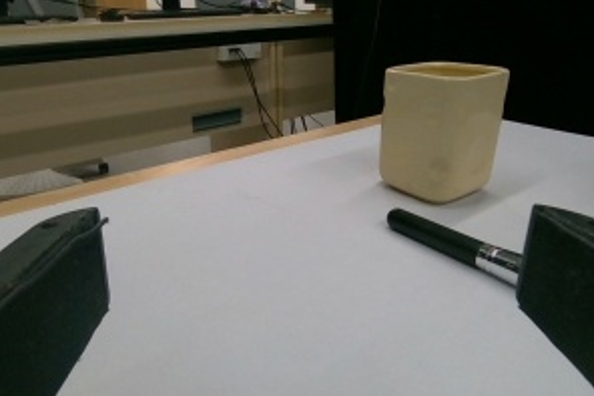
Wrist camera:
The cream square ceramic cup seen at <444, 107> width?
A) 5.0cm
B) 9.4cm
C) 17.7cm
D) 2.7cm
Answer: B
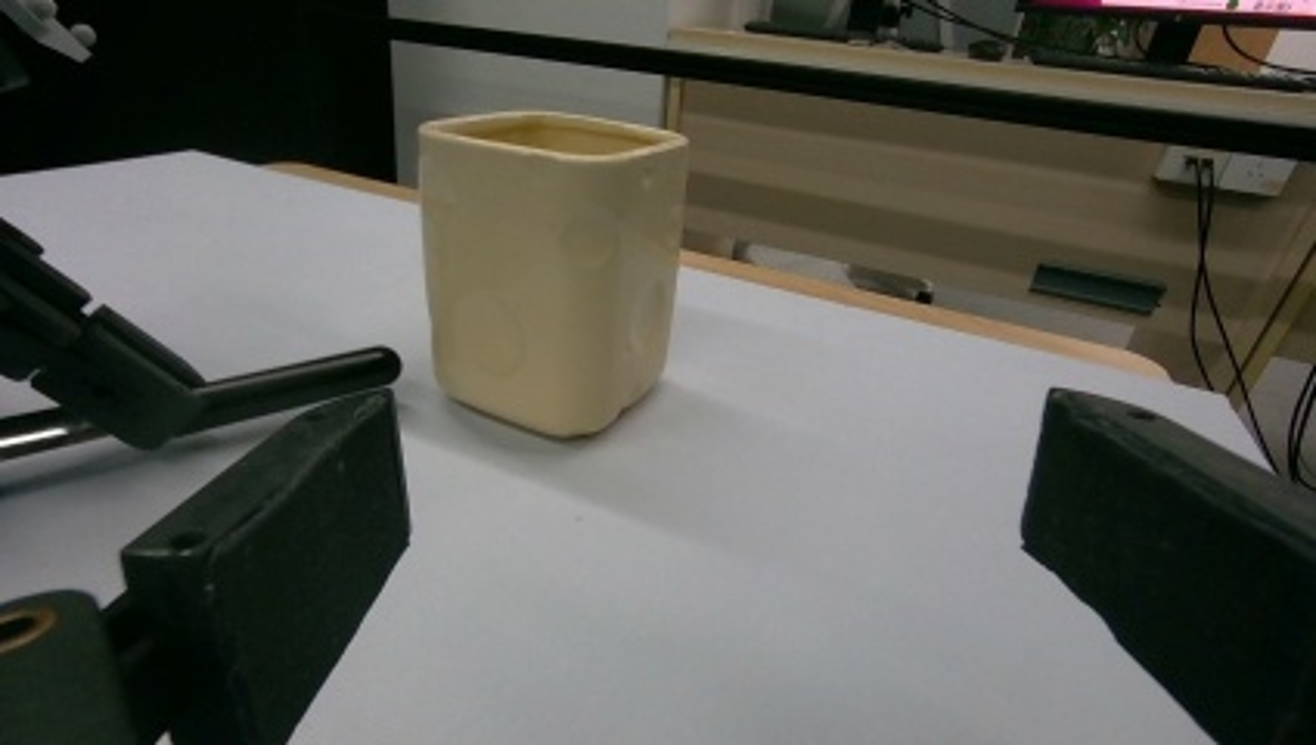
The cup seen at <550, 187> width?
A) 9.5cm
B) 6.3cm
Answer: A
